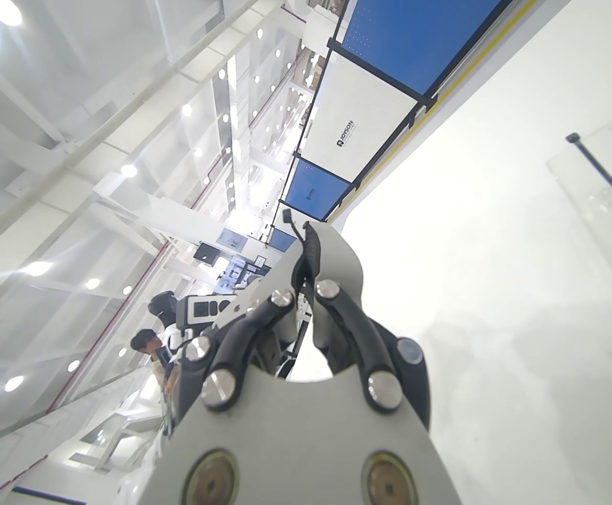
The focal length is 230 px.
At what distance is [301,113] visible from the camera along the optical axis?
6.378 meters

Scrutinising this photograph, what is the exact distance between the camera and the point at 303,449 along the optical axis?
4.7cm

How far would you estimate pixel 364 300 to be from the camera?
1.246 feet

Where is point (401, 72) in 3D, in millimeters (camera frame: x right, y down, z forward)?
(800, -1485, 1919)

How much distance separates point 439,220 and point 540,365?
0.615 feet

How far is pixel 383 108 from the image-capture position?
220.2 cm

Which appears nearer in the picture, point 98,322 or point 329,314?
point 329,314

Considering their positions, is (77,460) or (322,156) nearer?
(322,156)

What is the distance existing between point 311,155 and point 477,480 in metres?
3.127

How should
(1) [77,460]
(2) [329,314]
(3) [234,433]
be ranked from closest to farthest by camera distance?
(3) [234,433] → (2) [329,314] → (1) [77,460]

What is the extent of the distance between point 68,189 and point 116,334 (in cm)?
361.5

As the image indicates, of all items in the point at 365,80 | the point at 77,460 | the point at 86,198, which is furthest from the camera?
the point at 77,460

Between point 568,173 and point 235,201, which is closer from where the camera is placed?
point 568,173

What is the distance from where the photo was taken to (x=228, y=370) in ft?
0.197

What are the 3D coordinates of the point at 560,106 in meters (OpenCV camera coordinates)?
(0.225, -0.121, 0.196)

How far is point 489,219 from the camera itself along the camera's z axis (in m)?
0.216

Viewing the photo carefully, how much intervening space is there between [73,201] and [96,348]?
11.784 ft

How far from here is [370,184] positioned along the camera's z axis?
262.3 cm

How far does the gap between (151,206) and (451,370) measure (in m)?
5.521

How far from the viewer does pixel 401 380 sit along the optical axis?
2.48 inches

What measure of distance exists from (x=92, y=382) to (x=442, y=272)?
7985mm

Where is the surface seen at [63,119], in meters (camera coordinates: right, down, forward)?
(-3.862, -1.867, 3.261)

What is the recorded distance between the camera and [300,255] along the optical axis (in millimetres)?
116
